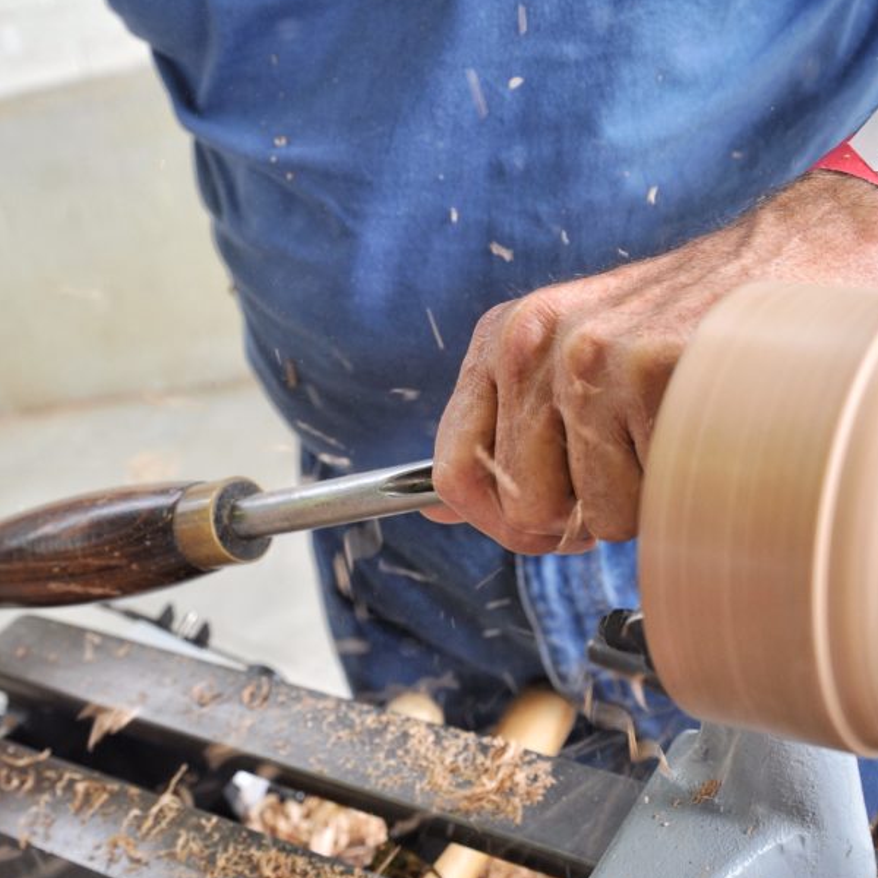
Of the pair the wooden cylinder blank at (820, 514) and the wood gouge, the one farther out is the wood gouge.
Measured point to point, the wood gouge at (135, 537) and the wooden cylinder blank at (820, 514) are 14.0 inches apart.
